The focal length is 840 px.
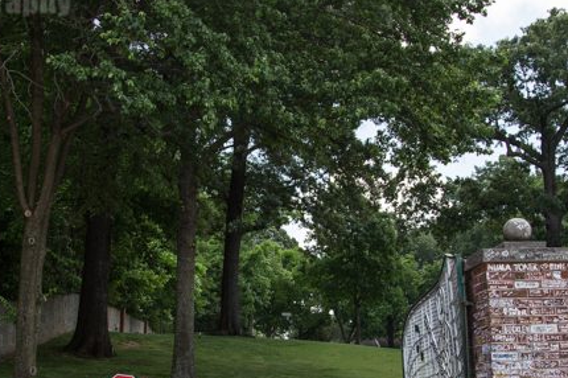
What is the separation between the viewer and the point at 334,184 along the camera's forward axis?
26829 millimetres

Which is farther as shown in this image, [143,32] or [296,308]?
[296,308]

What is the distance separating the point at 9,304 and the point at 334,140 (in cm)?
1390

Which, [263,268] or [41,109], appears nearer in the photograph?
[41,109]

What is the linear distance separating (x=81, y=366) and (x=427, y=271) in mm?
47170

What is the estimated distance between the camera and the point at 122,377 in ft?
43.6

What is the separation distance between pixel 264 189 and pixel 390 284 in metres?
27.0

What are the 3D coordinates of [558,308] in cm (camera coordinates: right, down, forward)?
(223, 98, 691)

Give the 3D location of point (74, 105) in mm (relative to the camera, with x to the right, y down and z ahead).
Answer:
(-4727, -1888, 18772)

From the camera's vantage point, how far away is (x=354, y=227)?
94.0ft

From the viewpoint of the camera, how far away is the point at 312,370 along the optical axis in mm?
30637

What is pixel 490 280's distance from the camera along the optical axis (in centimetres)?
694

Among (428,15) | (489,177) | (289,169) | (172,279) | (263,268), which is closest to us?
(428,15)

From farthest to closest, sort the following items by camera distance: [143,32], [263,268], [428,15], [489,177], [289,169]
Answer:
[263,268]
[489,177]
[289,169]
[428,15]
[143,32]

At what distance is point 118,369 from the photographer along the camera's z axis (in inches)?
992

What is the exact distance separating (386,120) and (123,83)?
21.5ft

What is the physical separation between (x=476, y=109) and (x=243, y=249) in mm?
46272

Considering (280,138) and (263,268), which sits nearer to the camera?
(280,138)

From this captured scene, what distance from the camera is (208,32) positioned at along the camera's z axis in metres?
15.0

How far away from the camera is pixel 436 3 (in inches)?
706

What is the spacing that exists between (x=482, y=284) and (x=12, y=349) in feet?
79.4

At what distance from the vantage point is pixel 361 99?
16768mm

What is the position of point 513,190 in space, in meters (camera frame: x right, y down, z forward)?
(9.73, 0.12, 36.28)
